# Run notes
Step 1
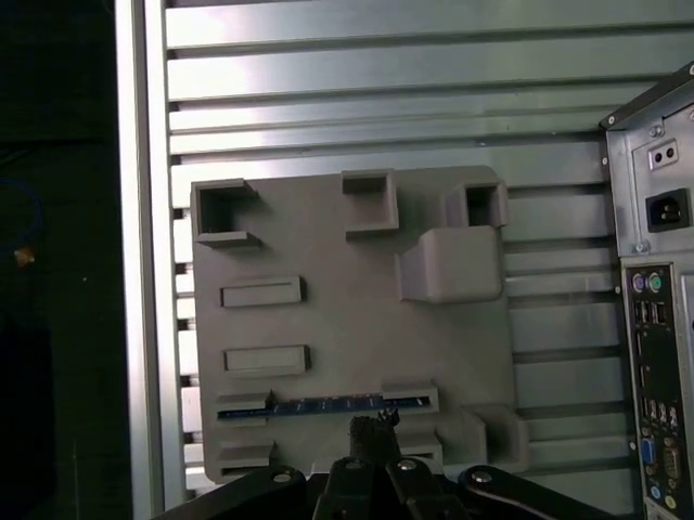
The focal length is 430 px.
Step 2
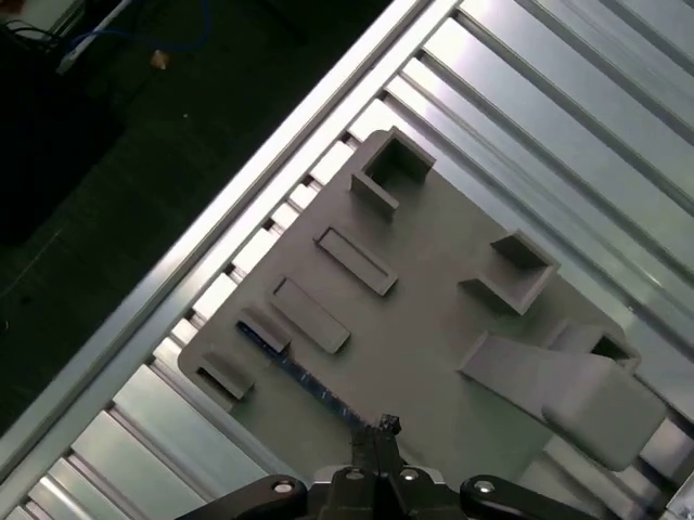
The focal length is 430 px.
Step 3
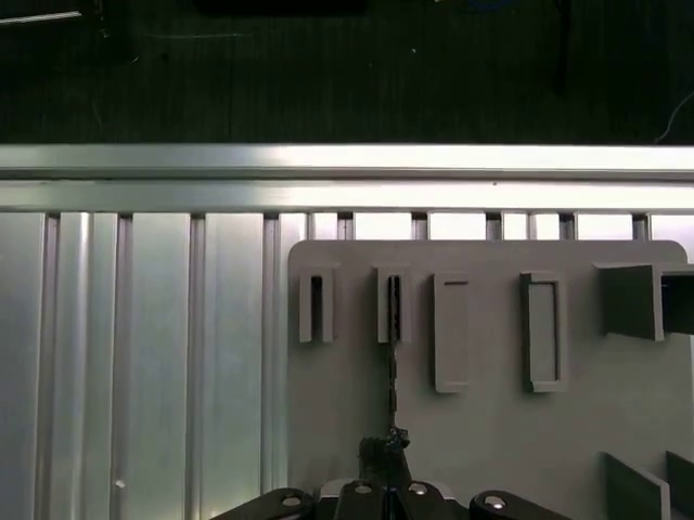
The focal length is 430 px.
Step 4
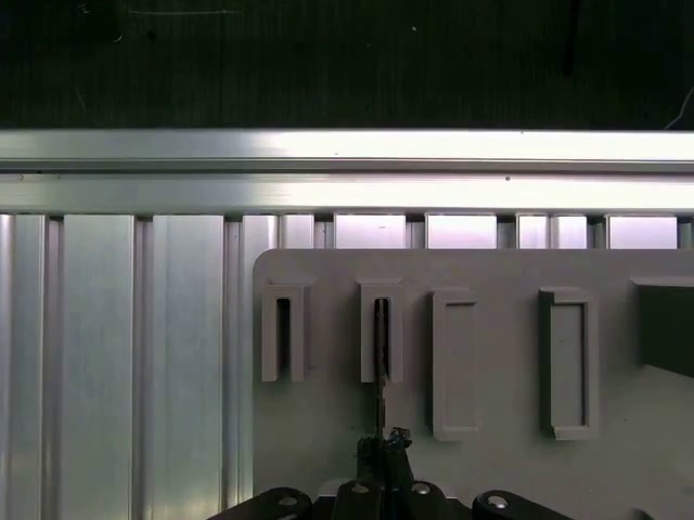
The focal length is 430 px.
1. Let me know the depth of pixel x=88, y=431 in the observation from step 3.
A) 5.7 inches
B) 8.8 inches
B
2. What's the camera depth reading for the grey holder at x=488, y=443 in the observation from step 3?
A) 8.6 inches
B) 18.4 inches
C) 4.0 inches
A
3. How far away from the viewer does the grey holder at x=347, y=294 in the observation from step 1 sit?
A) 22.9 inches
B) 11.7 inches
B
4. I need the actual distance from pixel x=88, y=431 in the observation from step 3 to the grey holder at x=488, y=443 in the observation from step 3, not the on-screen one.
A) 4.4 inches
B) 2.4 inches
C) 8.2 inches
C
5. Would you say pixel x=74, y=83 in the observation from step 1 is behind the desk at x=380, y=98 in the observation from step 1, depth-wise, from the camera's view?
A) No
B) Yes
B
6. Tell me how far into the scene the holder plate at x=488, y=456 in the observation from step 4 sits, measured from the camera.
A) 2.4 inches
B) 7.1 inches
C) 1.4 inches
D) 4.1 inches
B
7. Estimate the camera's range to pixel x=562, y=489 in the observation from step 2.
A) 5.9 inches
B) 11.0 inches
B
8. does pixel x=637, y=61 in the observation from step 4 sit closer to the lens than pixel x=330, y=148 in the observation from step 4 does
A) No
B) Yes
A
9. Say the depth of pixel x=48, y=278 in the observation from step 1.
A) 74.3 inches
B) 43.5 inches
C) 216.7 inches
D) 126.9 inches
B
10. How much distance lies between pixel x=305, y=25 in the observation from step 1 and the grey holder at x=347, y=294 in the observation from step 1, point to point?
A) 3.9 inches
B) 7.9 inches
B
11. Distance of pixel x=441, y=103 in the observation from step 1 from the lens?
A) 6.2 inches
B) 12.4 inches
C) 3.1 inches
B
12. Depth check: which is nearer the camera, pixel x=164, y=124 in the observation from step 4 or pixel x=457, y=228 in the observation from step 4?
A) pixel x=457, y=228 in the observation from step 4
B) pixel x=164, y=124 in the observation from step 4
A
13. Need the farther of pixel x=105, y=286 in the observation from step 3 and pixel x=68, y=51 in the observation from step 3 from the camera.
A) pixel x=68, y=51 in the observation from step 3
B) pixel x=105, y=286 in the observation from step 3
A
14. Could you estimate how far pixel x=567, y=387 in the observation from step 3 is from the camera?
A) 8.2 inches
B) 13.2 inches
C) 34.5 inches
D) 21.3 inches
A
